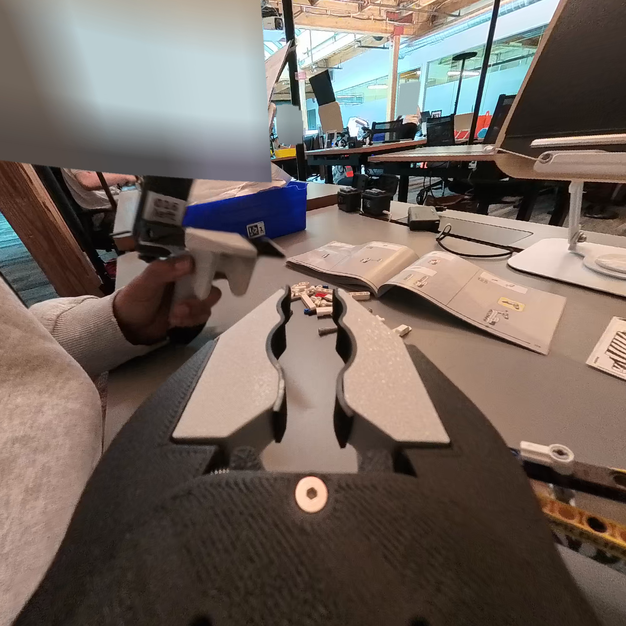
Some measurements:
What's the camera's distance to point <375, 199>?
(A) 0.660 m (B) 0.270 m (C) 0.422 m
A
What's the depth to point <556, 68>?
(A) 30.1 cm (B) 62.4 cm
A
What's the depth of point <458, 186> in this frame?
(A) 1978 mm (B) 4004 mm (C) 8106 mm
A
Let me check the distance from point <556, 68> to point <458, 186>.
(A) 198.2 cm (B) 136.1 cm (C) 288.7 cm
A
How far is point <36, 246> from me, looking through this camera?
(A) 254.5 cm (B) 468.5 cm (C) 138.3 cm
C
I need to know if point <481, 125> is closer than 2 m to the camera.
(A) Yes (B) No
B
